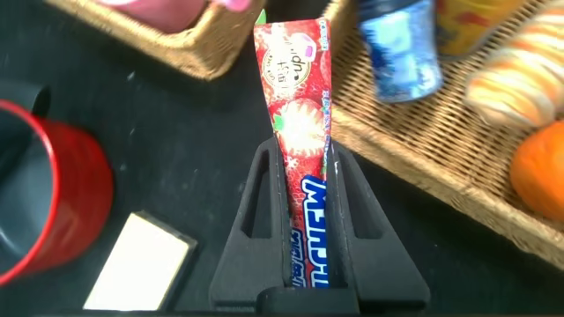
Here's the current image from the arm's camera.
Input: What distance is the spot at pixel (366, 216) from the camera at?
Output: 0.090 m
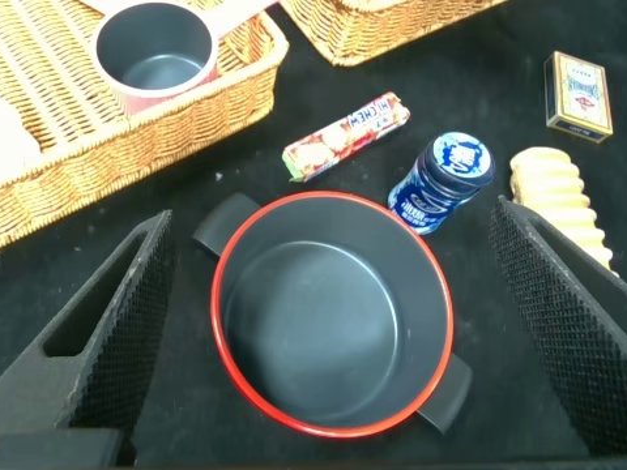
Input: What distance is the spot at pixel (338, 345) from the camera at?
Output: 0.304 m
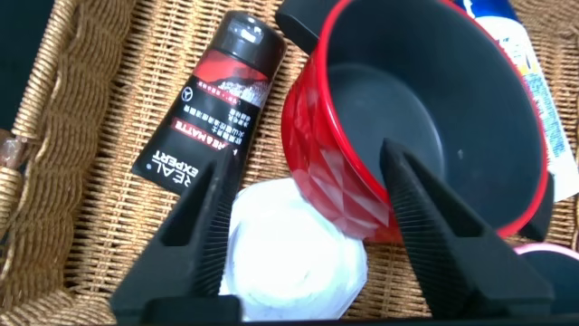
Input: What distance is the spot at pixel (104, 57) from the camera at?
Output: 0.199 m
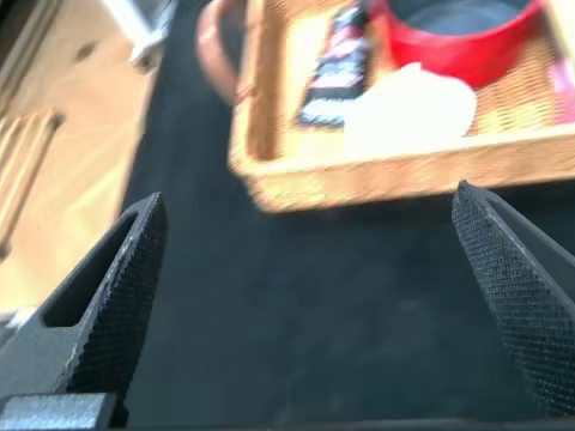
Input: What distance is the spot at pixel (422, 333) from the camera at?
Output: 0.301 m
